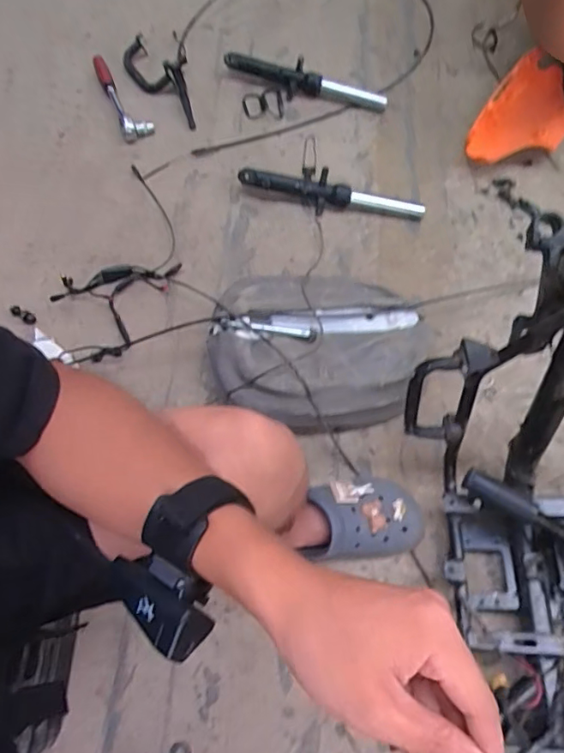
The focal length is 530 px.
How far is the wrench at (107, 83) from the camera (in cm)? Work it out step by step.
Edges: (99, 55), (136, 141)
Physical size across the line of sight ≈ 17.6 cm
Apparent size = √((136 - 99)² + (141 - 55)²) = 94 px
Distance from the camera = focal length × physical size / apparent size = 530 × 17.6 / 94 = 99.2 cm
